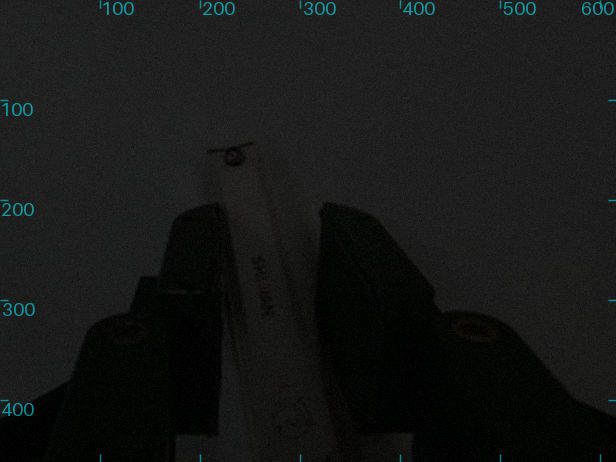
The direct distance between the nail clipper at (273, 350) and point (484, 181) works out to 6.4 cm.
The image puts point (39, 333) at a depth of 10.3 cm.
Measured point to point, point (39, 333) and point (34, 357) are 0.5 cm apart.
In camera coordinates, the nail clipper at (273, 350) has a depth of 9.6 cm.
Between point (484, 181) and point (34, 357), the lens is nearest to point (34, 357).
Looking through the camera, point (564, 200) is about 12.6 cm away.
